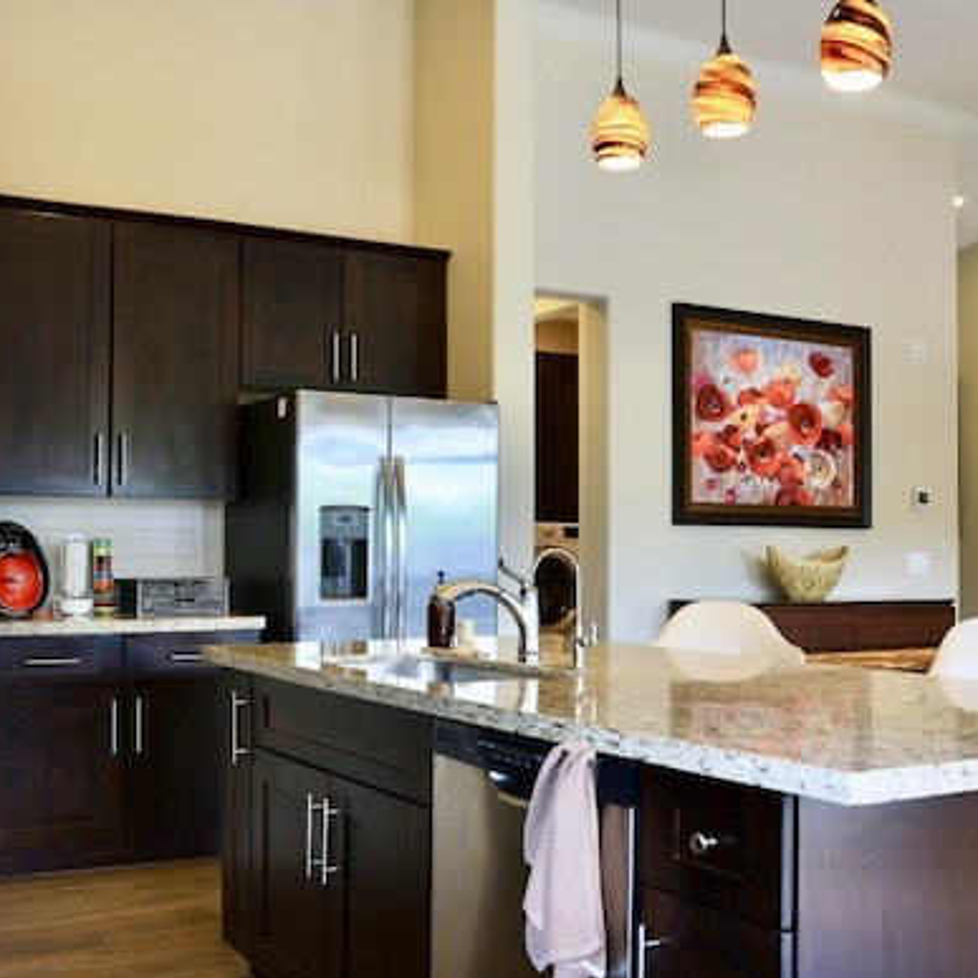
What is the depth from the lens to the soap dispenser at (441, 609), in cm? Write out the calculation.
Edge pixels: (441, 569), (441, 649)
Actual span across the line of sight ≈ 19.5 cm
Apparent span = 649 - 569 = 80 px
Focal length ≈ 1230 px
Distance = focal length × actual span / apparent span = 1230 × 19.5 / 80 = 299.8 cm
